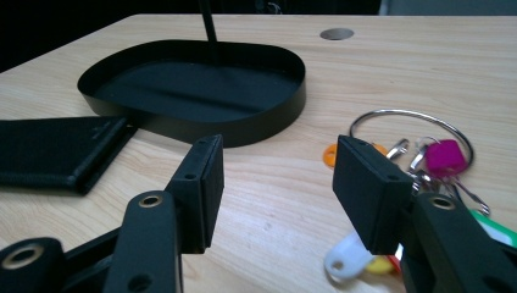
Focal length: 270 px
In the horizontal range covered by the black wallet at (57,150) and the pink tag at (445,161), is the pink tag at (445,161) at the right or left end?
right
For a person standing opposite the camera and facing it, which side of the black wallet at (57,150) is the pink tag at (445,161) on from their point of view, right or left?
left
